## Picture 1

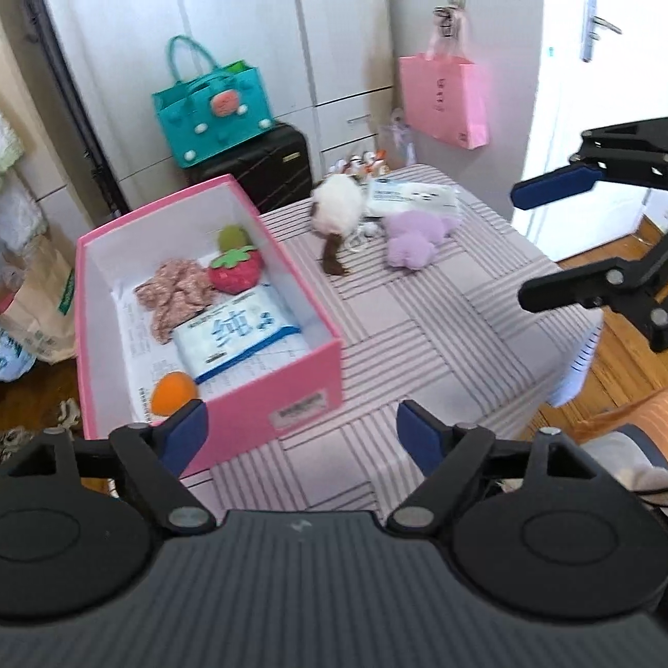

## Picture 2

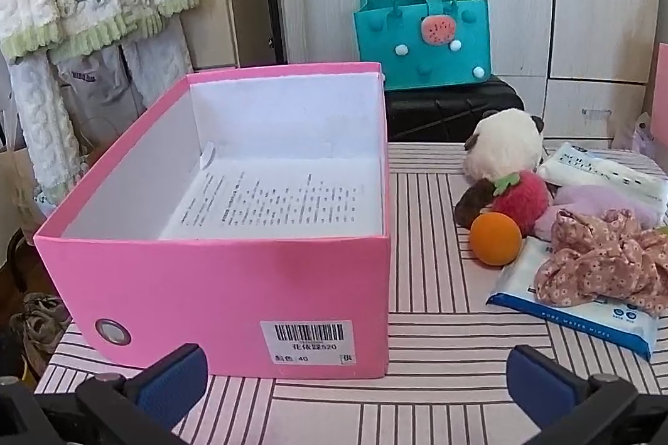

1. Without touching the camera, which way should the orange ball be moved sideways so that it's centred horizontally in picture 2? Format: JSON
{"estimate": "left"}
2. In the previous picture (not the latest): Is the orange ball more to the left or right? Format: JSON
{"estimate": "left"}
